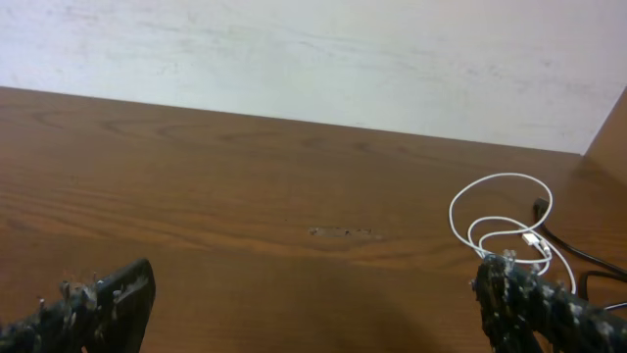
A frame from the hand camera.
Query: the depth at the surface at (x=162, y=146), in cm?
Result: 47.6 centimeters.
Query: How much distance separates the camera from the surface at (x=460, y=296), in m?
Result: 0.301 meters.
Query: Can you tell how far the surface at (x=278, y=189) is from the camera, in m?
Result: 0.416 meters.
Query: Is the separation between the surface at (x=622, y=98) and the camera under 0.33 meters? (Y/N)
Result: N.
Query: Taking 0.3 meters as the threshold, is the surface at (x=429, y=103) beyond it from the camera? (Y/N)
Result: Y.
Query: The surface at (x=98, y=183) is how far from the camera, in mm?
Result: 383 millimeters.
